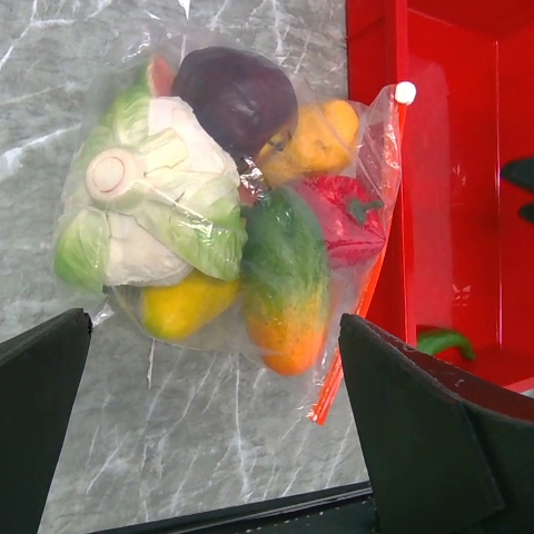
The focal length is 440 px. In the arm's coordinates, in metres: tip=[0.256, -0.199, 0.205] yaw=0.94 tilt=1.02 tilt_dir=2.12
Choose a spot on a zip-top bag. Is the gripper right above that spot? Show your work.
Zip-top bag: pixel (221, 200)
Going straight down, the gripper lands at: (84, 298)
Gap right in the image ≈ 0.049 m
Gap up in the image ≈ 0.060 m
Image right, in the arm's axes = (cos(yaw), sin(yaw)) = (cos(0.94), sin(0.94)) = (0.590, 0.808)
Image up, in the arm's axes = (-sin(yaw), cos(yaw)) = (-0.808, 0.590)
Move = gap right × image right + gap up × image up = 0.049 × (0.590, 0.808) + 0.060 × (-0.808, 0.590) = (-0.020, 0.075) m
Goal = tip + move = (0.256, -0.199) + (-0.020, 0.075) = (0.236, -0.124) m
Distance to move = √((-0.020)² + 0.075²) = 0.078 m
Lined up (within 0.02 m)? 0.078 ≥ 0.02, so no
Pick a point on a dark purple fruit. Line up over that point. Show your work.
Dark purple fruit: pixel (233, 95)
Going straight down, the gripper lands at: (84, 298)
Gap right in the image ≈ 0.065 m
Gap up in the image ≈ 0.129 m
Image right, in the arm's axes = (cos(yaw), sin(yaw)) = (cos(0.94), sin(0.94)) = (0.590, 0.808)
Image up, in the arm's axes = (-sin(yaw), cos(yaw)) = (-0.808, 0.590)
Move = gap right × image right + gap up × image up = 0.065 × (0.590, 0.808) + 0.129 × (-0.808, 0.590) = (-0.066, 0.129) m
Goal = tip + move = (0.256, -0.199) + (-0.066, 0.129) = (0.190, -0.070) m
Distance to move = √((-0.066)² + 0.129²) = 0.145 m
Lined up already (within 0.02 m)? 0.145 ≥ 0.02, so no
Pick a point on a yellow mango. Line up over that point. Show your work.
Yellow mango: pixel (183, 303)
Going straight down, the gripper lands at: (84, 298)
Gap right in the image ≈ 0.042 m
Gap up in the image ≈ 0.000 m
Image right, in the arm's axes = (cos(yaw), sin(yaw)) = (cos(0.94), sin(0.94)) = (0.590, 0.808)
Image up, in the arm's axes = (-sin(yaw), cos(yaw)) = (-0.808, 0.590)
Move = gap right × image right + gap up × image up = 0.042 × (0.590, 0.808) + 0.000 × (-0.808, 0.590) = (0.025, 0.034) m
Goal = tip + move = (0.256, -0.199) + (0.025, 0.034) = (0.281, -0.165) m
Distance to move = √(0.025² + 0.034²) = 0.042 m
Lined up already (within 0.02 m)? 0.042 ≥ 0.02, so no
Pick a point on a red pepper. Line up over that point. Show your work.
Red pepper: pixel (349, 217)
Going straight down, the gripper lands at: (84, 298)
Gap right in the image ≈ 0.154 m
Gap up in the image ≈ 0.059 m
Image right, in the arm's axes = (cos(yaw), sin(yaw)) = (cos(0.94), sin(0.94)) = (0.590, 0.808)
Image up, in the arm's axes = (-sin(yaw), cos(yaw)) = (-0.808, 0.590)
Move = gap right × image right + gap up × image up = 0.154 × (0.590, 0.808) + 0.059 × (-0.808, 0.590) = (0.043, 0.159) m
Goal = tip + move = (0.256, -0.199) + (0.043, 0.159) = (0.299, -0.040) m
Distance to move = √(0.043² + 0.159²) = 0.165 m
Lined up already (within 0.02 m)? 0.165 ≥ 0.02, so no
